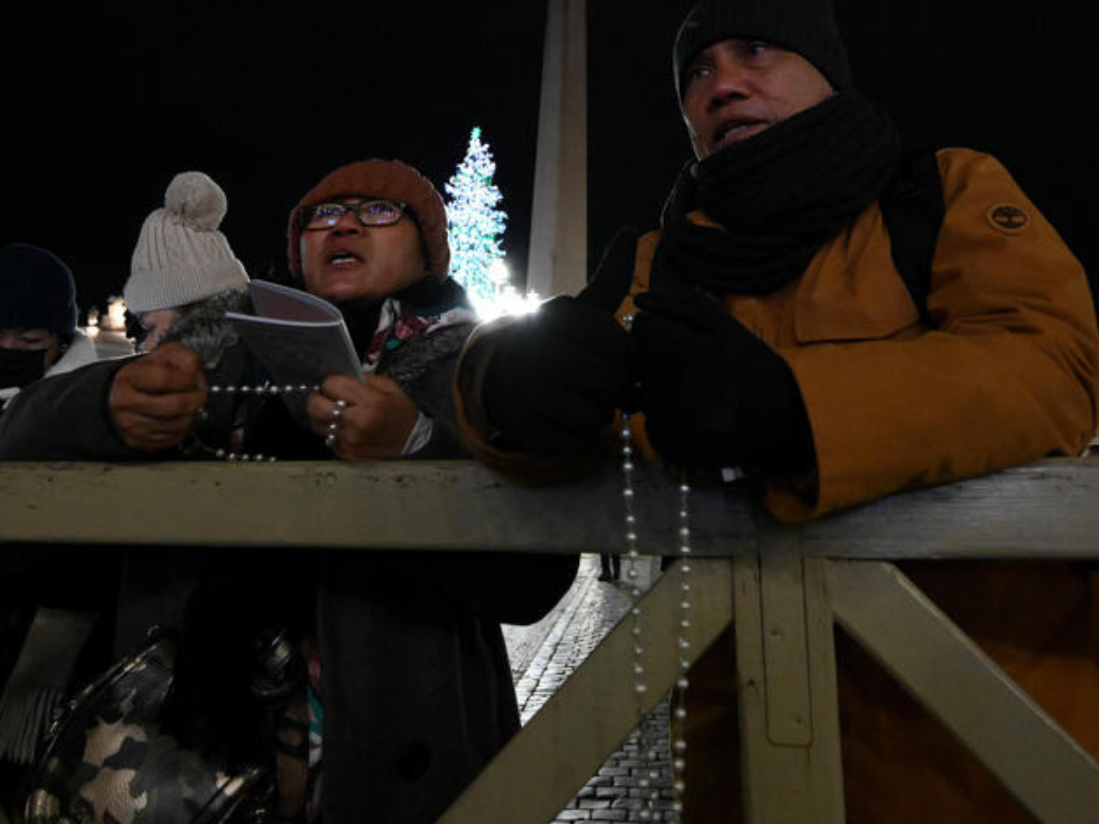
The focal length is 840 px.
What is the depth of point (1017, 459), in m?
0.645
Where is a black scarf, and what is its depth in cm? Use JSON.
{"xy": [780, 195], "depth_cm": 87.1}
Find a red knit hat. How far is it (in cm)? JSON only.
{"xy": [388, 188], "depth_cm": 128.9}
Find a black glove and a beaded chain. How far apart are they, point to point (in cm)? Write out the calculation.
Black glove: pixel (564, 364), depth ≈ 62.6 cm
Beaded chain: pixel (682, 677), depth ≈ 69.0 cm
Gap across the image ≈ 27.3 cm
Depth gap = 69.0 - 62.6 = 6.4 cm
Distance = sqrt(gap across the image^2 + depth gap^2) = sqrt(27.3^2 + 6.4^2) = 28.0 cm
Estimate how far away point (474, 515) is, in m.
0.738
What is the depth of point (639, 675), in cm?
69.4
